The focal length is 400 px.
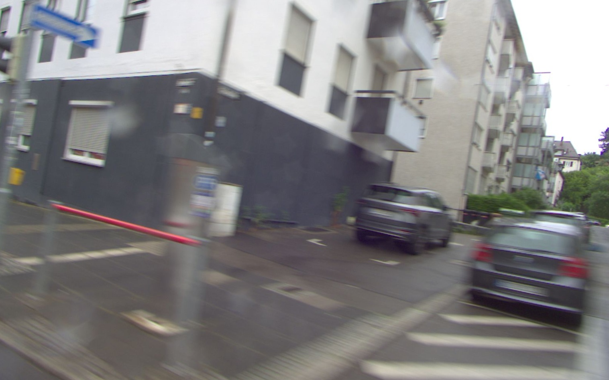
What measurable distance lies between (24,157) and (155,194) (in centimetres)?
691

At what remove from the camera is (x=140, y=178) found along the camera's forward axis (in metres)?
8.51

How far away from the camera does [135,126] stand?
882cm

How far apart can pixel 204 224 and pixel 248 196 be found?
545 centimetres

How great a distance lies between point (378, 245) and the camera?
10.6m

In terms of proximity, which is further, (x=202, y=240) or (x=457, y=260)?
(x=457, y=260)

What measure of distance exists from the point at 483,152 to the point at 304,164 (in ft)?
71.0

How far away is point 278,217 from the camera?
1028 cm

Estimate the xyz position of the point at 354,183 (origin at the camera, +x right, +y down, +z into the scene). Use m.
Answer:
(1.68, -0.20, 13.38)

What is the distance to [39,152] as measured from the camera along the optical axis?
1162cm

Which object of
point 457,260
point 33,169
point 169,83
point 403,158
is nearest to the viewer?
point 169,83

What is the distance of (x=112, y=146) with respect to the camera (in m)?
9.31

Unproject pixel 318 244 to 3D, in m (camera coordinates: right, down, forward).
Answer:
(0.34, 1.26, 9.53)

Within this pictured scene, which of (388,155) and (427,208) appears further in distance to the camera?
(388,155)

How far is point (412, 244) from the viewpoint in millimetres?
9491

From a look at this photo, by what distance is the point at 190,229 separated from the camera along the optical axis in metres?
3.70

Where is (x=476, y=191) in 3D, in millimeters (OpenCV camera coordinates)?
(12067, 89, 27840)

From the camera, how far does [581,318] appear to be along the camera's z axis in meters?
5.53

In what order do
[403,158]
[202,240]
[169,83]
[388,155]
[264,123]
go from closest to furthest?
[202,240] → [169,83] → [264,123] → [388,155] → [403,158]

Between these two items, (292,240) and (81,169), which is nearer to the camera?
(292,240)

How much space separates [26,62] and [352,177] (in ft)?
32.1

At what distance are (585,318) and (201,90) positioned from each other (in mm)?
7385

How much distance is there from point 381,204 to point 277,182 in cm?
265
